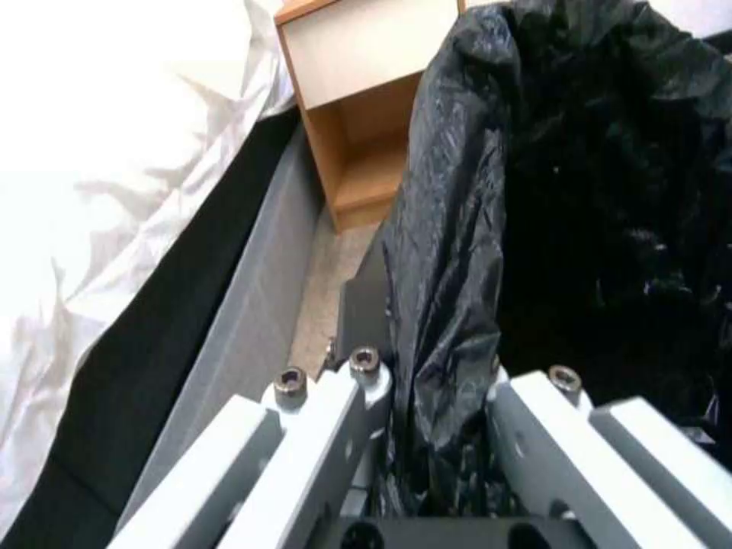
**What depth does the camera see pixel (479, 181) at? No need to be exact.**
Looks like 11 cm.

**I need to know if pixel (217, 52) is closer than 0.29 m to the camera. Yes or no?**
No.

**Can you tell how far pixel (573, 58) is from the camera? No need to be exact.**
It's roughly 14 cm from the lens.

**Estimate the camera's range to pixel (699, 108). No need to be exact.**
Approximately 14 cm.

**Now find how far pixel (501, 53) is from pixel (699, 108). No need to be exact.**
Looks like 9 cm.

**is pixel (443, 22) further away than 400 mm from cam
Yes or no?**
Yes.

